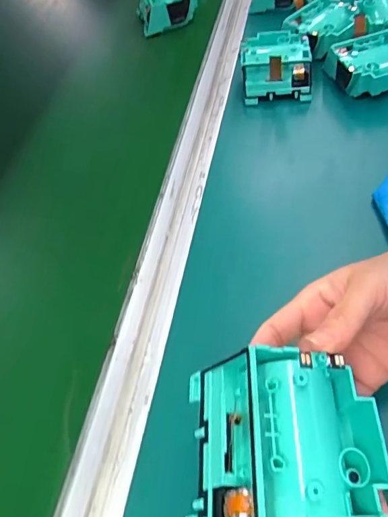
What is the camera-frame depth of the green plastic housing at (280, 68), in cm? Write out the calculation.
Edge pixels: (271, 31), (271, 100)
True size across the view ~ 7.6 cm
Apparent size = 100 - 31 = 69 px
Focal length ~ 450 px
Depth = focal length * true size / apparent size = 450 * 7.6 / 69 = 49.6 cm
